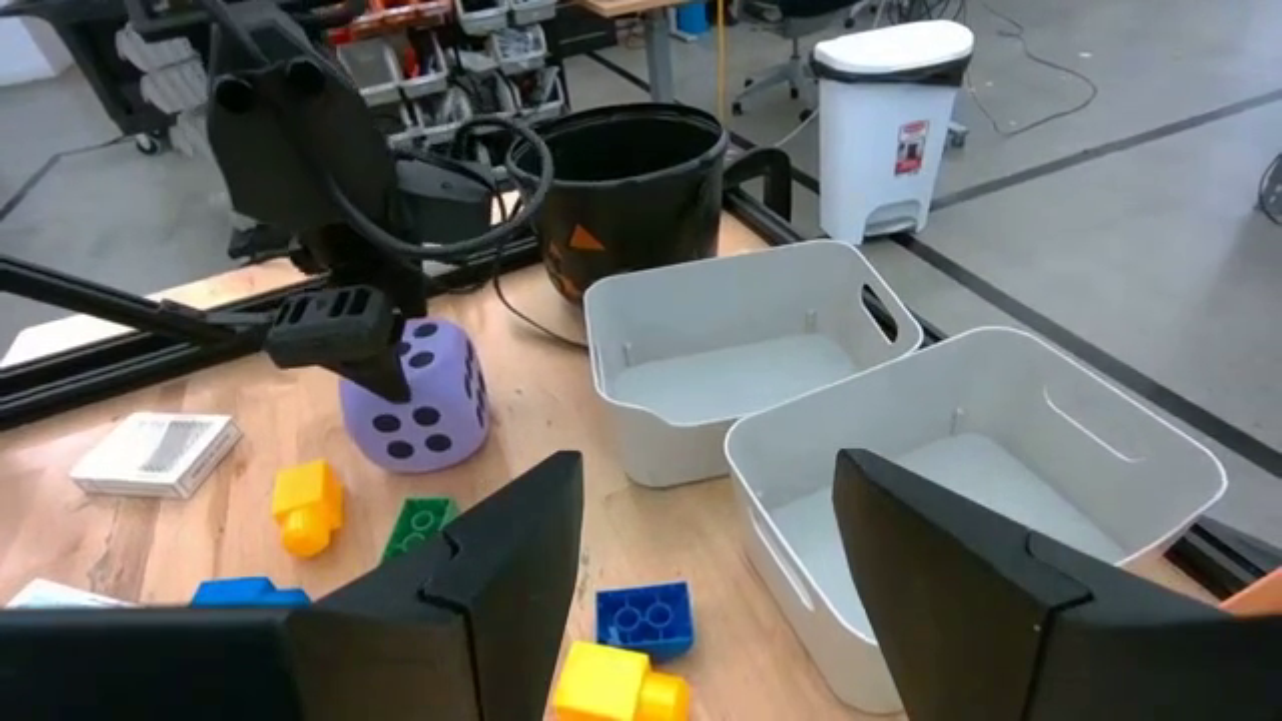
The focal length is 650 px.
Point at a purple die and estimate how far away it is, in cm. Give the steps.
Location: (415, 437)
Opposite edges: (345, 419), (481, 378)
Size in the image = sqrt((481 - 345)**2 + (419 - 378)**2) = 142 px
Physical size ~ 8.8 cm
Distance from the camera = focal length * physical size / size in the image = 650 * 8.8 / 142 = 40.3 cm
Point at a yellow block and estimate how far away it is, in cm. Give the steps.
Location: (309, 491)
Opposite edges: (307, 463), (307, 555)
Size in the image = 555 - 463 = 92 px
Physical size ~ 5.9 cm
Distance from the camera = focal length * physical size / size in the image = 650 * 5.9 / 92 = 41.7 cm
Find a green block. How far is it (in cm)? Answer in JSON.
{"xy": [429, 507], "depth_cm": 39.5}
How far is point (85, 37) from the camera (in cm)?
302.9
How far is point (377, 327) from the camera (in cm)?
32.0
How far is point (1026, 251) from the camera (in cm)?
205.8
